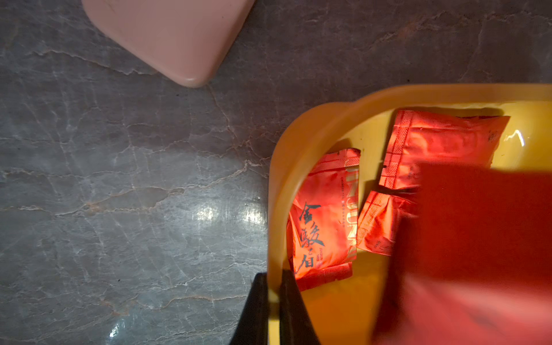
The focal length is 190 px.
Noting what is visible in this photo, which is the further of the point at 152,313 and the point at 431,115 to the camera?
the point at 152,313

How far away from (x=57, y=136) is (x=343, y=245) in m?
0.213

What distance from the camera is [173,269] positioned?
0.558 feet

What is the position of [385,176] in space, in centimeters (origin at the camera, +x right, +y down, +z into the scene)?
(8.1, 0.4, 14.2)

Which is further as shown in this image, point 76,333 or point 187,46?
point 76,333

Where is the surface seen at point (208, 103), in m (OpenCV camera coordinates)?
(-0.048, -0.045, 0.138)

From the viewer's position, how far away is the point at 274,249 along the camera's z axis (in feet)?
0.234

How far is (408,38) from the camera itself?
143 mm

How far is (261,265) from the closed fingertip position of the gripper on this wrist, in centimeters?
9.1

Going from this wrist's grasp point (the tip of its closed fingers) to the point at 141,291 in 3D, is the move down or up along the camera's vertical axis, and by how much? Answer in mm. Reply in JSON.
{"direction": "down", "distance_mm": 50}

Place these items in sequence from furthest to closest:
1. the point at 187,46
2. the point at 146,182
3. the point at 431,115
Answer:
1. the point at 146,182
2. the point at 431,115
3. the point at 187,46

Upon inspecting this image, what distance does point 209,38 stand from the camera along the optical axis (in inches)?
4.08

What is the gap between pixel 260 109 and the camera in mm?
144

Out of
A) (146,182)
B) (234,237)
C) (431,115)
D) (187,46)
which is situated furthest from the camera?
(234,237)

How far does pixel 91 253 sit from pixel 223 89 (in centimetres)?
16.4

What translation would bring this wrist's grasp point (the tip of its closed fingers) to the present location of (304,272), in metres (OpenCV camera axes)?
(0.022, 0.019, 0.046)

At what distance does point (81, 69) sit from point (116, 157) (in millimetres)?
55

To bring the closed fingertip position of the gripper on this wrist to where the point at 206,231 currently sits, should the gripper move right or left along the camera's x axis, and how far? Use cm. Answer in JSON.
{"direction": "left", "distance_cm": 5.8}

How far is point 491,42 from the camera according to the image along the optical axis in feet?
0.496

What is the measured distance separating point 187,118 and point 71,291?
173 mm

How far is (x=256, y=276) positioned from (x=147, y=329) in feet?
0.586

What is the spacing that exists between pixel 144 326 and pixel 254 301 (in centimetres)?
18.4

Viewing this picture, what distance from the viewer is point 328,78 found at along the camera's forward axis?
0.144 metres

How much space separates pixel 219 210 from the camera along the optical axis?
0.527 feet

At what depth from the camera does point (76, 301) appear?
0.547ft

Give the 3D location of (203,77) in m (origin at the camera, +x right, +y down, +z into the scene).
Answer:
(-0.040, -0.050, 0.109)

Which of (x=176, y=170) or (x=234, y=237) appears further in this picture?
(x=234, y=237)
